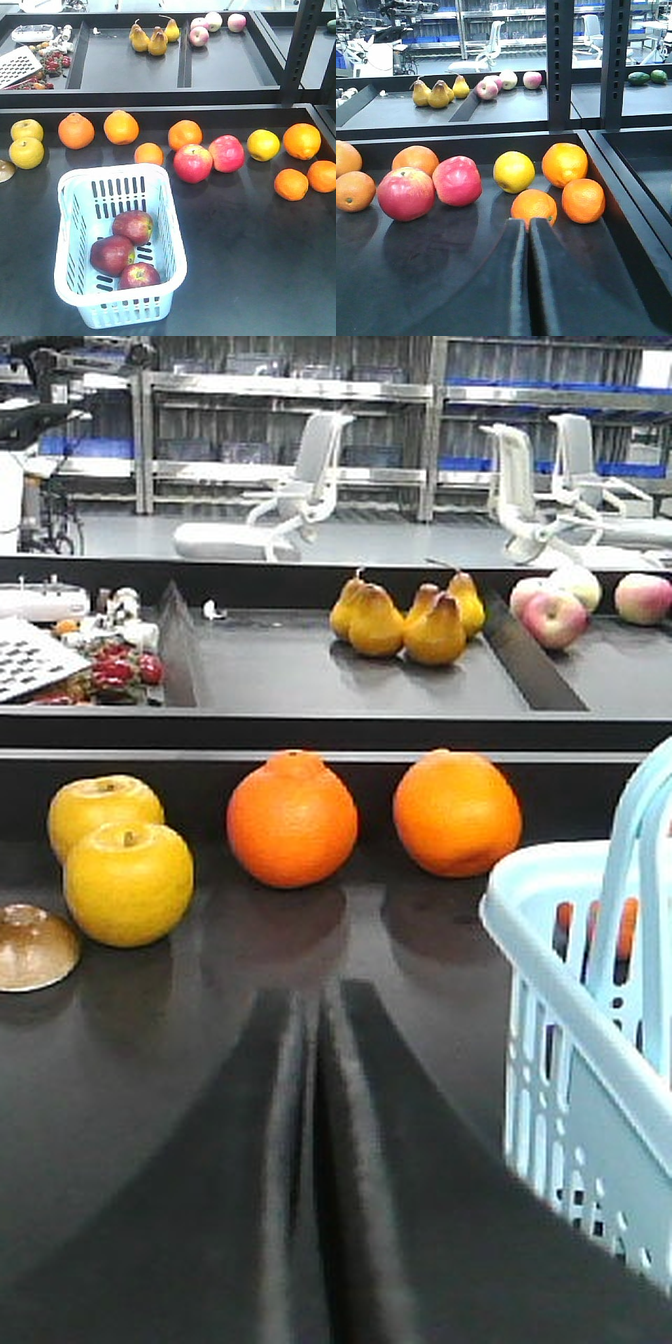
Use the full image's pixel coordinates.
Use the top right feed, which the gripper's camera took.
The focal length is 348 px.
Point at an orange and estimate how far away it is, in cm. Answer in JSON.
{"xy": [533, 207], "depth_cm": 53.6}
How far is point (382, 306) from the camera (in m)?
0.442
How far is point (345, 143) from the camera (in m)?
0.762
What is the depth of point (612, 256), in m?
0.514
